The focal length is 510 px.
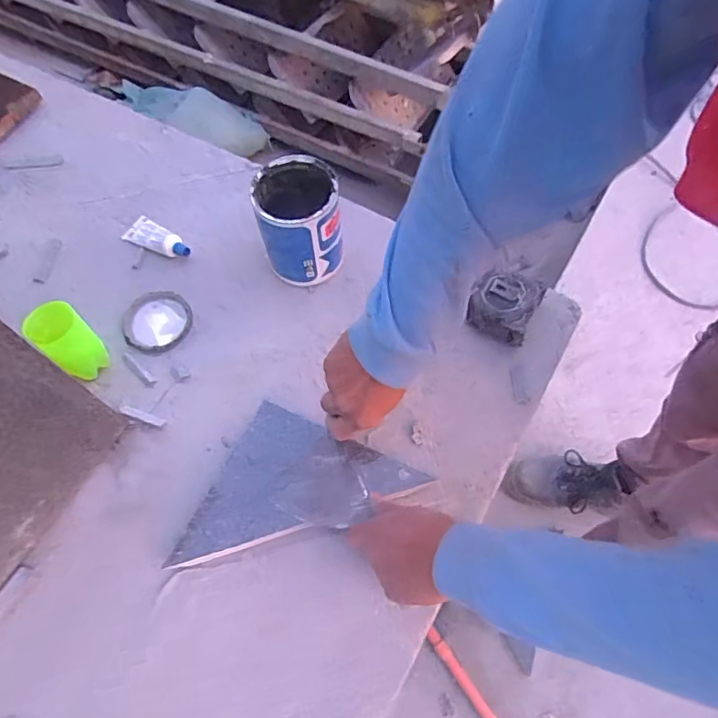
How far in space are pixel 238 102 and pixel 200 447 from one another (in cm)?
159.2

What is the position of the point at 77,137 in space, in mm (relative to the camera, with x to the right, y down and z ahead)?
(-452, -350, 828)

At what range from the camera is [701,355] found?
678 millimetres

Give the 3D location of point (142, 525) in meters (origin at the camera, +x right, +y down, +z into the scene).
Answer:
(-0.243, 0.188, 0.548)

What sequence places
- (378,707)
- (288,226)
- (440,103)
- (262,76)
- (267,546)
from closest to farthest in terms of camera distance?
(378,707), (267,546), (288,226), (440,103), (262,76)

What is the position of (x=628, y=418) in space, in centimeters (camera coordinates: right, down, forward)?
(61.6, 14.3, 118.6)

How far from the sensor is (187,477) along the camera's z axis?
0.572 metres

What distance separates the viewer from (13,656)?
48.4cm

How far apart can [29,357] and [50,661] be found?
12.38 inches

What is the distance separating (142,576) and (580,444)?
0.974 meters

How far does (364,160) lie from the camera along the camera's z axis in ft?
5.697

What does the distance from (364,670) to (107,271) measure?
601 mm

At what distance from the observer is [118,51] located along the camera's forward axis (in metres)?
2.028

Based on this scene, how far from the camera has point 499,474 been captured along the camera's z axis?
56.0 cm

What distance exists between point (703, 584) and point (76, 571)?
560 mm

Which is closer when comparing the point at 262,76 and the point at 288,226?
the point at 288,226

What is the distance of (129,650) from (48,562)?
0.132 m

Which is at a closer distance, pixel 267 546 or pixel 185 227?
pixel 267 546

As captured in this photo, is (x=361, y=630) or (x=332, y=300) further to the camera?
(x=332, y=300)

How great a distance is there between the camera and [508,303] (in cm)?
61.1

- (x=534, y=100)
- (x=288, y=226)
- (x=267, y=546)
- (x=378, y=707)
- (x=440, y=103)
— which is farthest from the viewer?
(x=440, y=103)

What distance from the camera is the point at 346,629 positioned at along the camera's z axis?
1.632 feet

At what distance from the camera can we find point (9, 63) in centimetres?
92.7
